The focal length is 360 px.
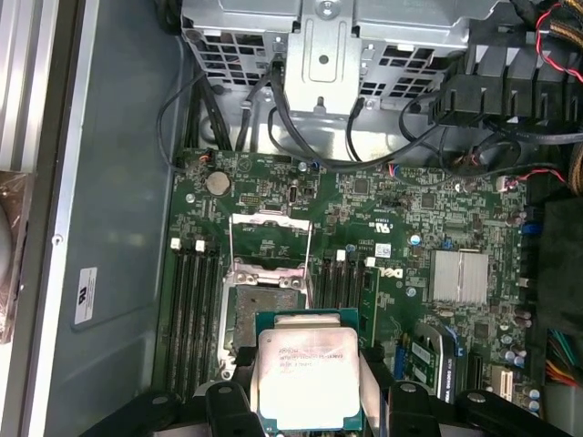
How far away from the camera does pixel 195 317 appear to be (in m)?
0.303

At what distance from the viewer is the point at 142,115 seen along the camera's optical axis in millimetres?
245

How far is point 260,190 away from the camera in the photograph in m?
0.313

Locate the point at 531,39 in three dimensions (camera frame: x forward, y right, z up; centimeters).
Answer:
(23.3, 15.8, 11.9)

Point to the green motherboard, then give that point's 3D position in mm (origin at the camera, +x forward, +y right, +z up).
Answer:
(437, 209), at (309, 127, 11)

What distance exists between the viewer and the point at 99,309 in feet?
0.706

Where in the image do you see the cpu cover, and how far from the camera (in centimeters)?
(264, 274), 30.2 centimeters

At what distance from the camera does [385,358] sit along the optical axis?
0.302 meters

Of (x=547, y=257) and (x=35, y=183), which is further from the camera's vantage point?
(x=547, y=257)

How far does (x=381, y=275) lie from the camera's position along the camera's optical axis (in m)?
0.306

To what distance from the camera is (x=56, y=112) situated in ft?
0.544

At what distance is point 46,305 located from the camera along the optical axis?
0.527 ft

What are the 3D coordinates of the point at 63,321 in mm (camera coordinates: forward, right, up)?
(179, -113, -50)

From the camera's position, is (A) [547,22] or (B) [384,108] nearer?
(A) [547,22]

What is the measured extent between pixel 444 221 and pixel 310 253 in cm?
11.9

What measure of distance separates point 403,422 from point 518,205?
0.285 meters

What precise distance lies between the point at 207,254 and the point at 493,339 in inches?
9.86

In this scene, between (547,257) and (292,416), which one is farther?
(547,257)

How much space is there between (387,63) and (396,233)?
5.33 inches
